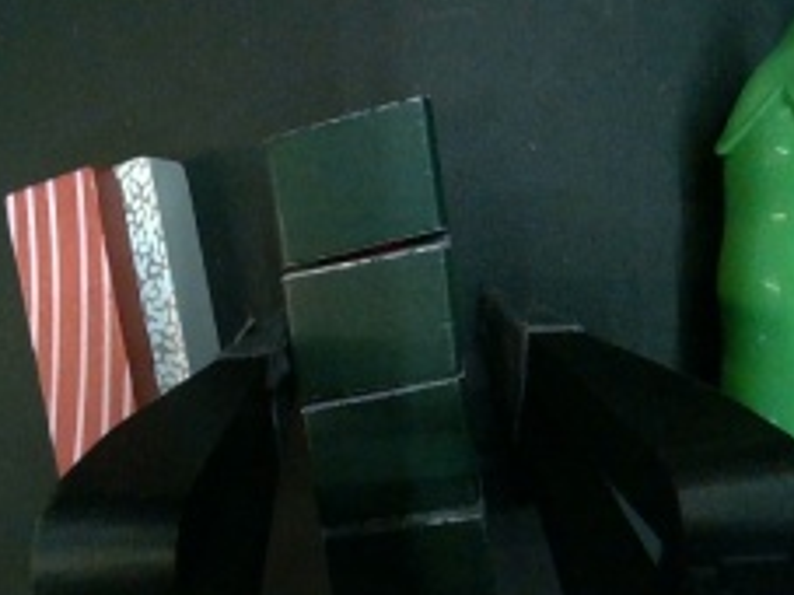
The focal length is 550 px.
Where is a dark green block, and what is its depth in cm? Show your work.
Pixel: (372, 309)
Edges: (291, 341), (449, 309)
Apparent size = √((449 - 291)² + (341 - 309)²) = 161 px
Actual size ≈ 3.6 cm
Depth = focal length × actual size / apparent size = 550 × 3.6 / 161 = 12.3 cm
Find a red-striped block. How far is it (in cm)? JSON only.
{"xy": [92, 309], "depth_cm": 13.8}
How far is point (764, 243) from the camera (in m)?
0.127
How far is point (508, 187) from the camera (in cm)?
15.6
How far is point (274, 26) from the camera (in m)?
0.164
